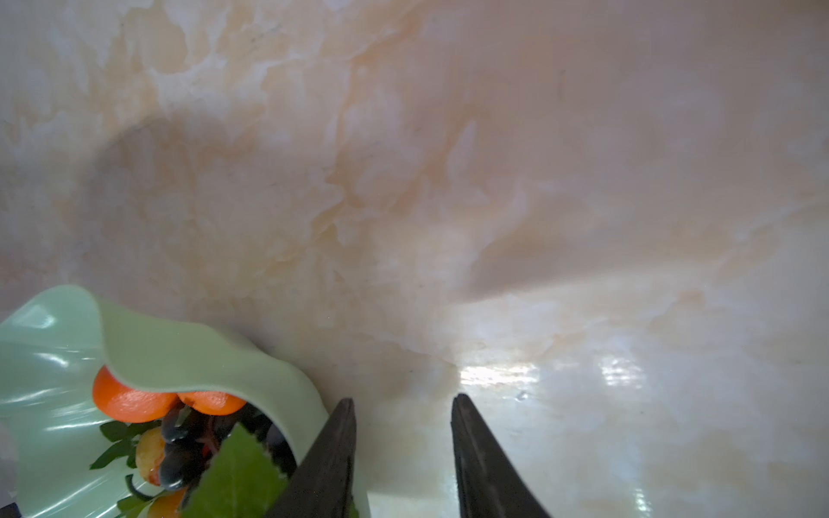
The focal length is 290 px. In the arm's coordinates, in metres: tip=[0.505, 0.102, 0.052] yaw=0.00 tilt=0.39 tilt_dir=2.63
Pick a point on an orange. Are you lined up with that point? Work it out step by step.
Orange: pixel (131, 405)
Going straight down, the gripper lands at: (428, 344)
Gap right in the picture ≈ -0.149 m
Gap up in the picture ≈ -0.042 m
Picture right, in the arm's axes = (cos(yaw), sin(yaw)) = (cos(0.00), sin(0.00)) = (1.000, 0.000)
Picture up, in the arm's axes = (-sin(yaw), cos(yaw)) = (0.000, 1.000)
Move = gap right × picture right + gap up × picture up = -0.149 × (1.000, 0.000) + (-0.042) × (0.000, 1.000) = (-0.149, -0.042) m
New position = tip + move = (0.505, 0.102) + (-0.149, -0.042) = (0.356, 0.060) m
Length of the move = √((-0.149)² + (-0.042)²) = 0.155 m
Lined up (within 0.02 m)? 0.155 ≥ 0.02, so no
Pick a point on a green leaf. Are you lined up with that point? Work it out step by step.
Green leaf: pixel (122, 448)
Going straight down, the gripper lands at: (428, 344)
Gap right in the picture ≈ -0.184 m
Gap up in the picture ≈ -0.088 m
Picture right, in the arm's axes = (cos(yaw), sin(yaw)) = (cos(0.00), sin(0.00)) = (1.000, 0.000)
Picture up, in the arm's axes = (-sin(yaw), cos(yaw)) = (0.000, 1.000)
Move = gap right × picture right + gap up × picture up = -0.184 × (1.000, 0.000) + (-0.088) × (0.000, 1.000) = (-0.184, -0.088) m
New position = tip + move = (0.505, 0.102) + (-0.184, -0.088) = (0.321, 0.014) m
Length of the move = √((-0.184)² + (-0.088)²) = 0.204 m
Lined up (within 0.02 m)? 0.204 ≥ 0.02, so no
